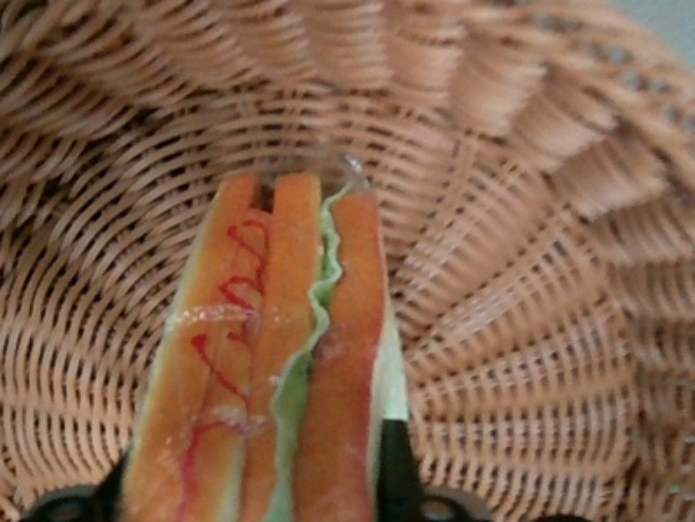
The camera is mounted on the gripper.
Point to a sandwich. (Use "None" if it's out of view.)
(270, 402)
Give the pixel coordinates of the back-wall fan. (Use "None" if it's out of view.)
None
